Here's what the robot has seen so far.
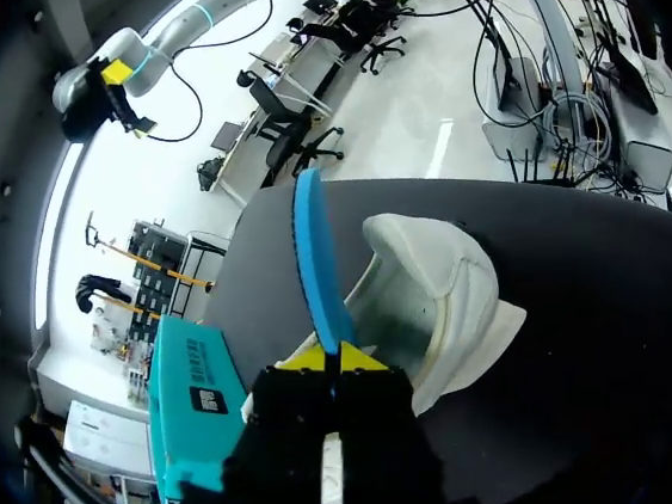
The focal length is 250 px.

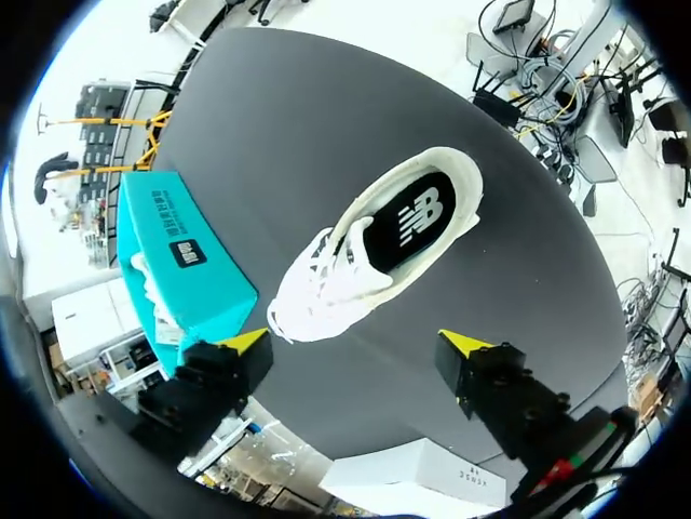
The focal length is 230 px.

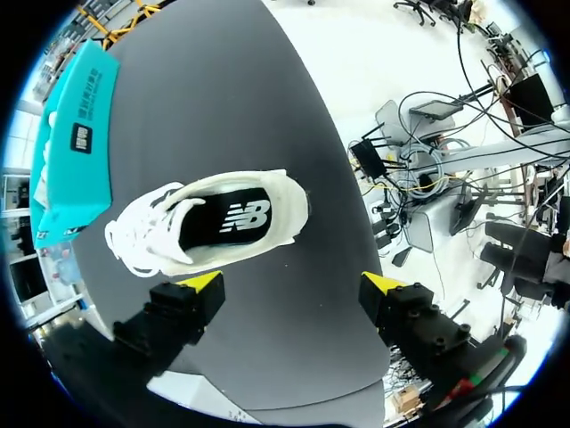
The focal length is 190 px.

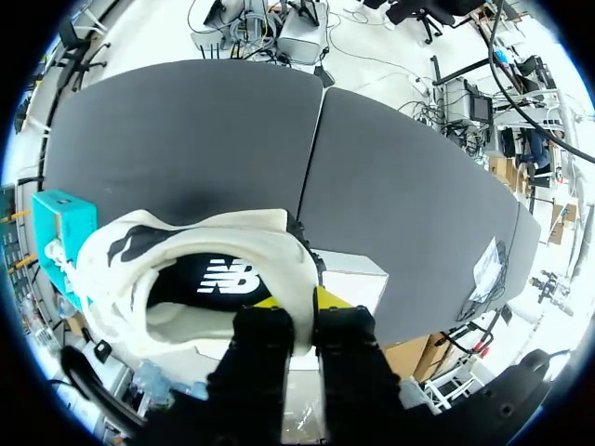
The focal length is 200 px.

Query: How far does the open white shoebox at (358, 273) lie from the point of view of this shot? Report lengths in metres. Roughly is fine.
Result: 0.3m
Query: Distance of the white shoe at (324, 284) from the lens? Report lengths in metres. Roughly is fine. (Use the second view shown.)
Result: 0.2m
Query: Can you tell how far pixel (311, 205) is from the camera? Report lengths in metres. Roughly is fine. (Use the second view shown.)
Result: 0.3m
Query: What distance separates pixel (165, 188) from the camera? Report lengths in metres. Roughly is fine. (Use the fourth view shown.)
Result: 0.4m
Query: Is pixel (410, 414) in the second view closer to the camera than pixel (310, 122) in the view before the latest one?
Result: no
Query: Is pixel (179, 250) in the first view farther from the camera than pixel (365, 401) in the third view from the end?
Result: yes
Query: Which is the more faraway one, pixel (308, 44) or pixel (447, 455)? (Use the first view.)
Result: pixel (308, 44)
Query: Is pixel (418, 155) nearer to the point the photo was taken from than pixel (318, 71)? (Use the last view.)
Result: yes
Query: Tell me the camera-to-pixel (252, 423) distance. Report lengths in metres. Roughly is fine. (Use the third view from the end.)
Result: 2.0m
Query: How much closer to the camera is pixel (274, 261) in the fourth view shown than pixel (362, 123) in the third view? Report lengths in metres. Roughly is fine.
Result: 0.8m
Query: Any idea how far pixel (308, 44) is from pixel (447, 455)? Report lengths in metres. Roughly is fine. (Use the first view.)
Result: 3.6m
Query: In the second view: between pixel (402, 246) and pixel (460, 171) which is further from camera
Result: pixel (402, 246)
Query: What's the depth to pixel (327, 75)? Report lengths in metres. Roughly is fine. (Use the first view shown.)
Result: 3.1m
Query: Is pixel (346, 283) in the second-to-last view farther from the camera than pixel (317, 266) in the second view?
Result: yes
